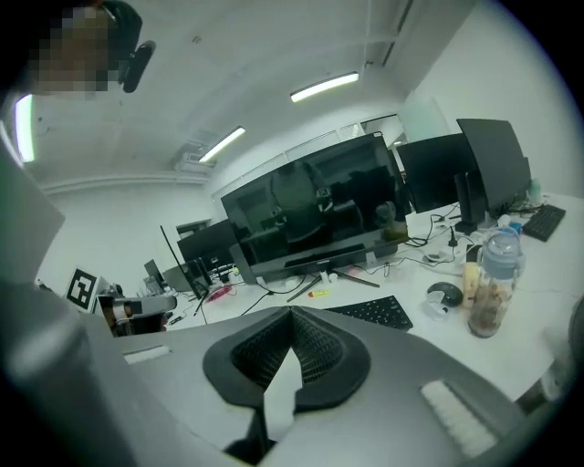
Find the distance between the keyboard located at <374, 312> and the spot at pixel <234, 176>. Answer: 391 centimeters
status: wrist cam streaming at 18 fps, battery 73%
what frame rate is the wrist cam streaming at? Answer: The wrist cam is streaming at 18 fps.
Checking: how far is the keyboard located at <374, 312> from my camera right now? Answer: 28 centimeters
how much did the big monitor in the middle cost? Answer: Can't tell its price from a photo.
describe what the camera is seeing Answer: A fisheye view over a grey gripper toward a white office desk with several dark monitors, keyboards, a mouse, cables and a clear container.
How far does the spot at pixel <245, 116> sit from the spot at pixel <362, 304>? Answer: 406 centimeters
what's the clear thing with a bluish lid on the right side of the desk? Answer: A clear bottle or jar
